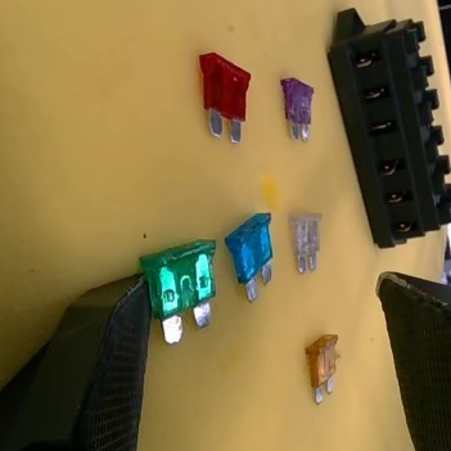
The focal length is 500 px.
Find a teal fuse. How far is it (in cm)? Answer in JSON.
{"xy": [248, 242], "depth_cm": 12.3}
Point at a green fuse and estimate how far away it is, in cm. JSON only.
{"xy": [176, 271], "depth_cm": 9.7}
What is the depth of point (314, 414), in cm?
15.3
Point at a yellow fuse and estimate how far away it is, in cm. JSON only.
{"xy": [323, 355], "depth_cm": 15.5}
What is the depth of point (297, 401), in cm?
14.5
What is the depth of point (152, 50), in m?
0.103
